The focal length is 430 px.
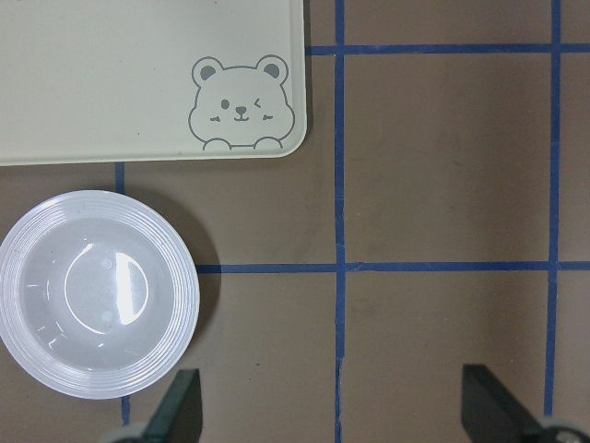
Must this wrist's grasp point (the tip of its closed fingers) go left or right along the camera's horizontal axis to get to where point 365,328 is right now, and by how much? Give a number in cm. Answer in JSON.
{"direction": "right", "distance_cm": 6.3}

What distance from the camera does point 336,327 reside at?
1.586 feet

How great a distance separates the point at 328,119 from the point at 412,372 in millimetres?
301

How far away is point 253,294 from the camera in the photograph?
48.2 cm

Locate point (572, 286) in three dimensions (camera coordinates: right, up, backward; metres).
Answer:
(0.306, -0.077, -0.479)

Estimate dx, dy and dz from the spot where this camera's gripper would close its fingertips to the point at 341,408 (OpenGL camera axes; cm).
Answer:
(3.6, -15.8, -32.9)

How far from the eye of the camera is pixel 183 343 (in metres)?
0.46

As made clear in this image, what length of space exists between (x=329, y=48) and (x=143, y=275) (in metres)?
0.33

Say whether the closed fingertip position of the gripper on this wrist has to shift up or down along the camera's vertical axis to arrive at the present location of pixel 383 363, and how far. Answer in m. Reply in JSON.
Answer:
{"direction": "down", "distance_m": 0.105}

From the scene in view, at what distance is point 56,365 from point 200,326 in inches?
6.24

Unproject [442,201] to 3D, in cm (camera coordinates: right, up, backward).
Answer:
(15.9, 1.9, -47.5)

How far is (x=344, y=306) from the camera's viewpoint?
0.48 meters

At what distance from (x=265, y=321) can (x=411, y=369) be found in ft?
0.58

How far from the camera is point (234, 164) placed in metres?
0.47

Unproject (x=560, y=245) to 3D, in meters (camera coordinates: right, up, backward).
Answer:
(0.292, -0.031, -0.476)

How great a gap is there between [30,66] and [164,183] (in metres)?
0.19

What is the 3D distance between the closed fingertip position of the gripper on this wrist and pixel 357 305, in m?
0.33

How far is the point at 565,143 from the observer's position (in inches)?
18.51

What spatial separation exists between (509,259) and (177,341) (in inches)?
14.93

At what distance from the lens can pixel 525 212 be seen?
0.47 m

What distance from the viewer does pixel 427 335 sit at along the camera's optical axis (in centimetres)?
48.3

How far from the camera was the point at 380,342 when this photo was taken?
484 mm
